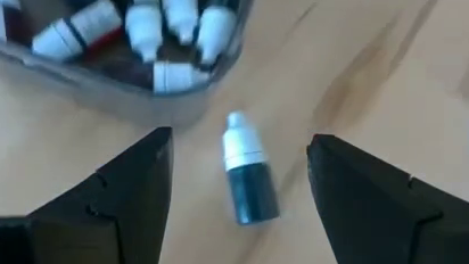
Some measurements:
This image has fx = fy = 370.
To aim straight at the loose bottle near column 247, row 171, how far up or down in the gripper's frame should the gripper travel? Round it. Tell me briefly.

Roughly 4 centimetres down.

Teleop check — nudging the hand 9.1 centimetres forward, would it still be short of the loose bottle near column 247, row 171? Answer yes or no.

no

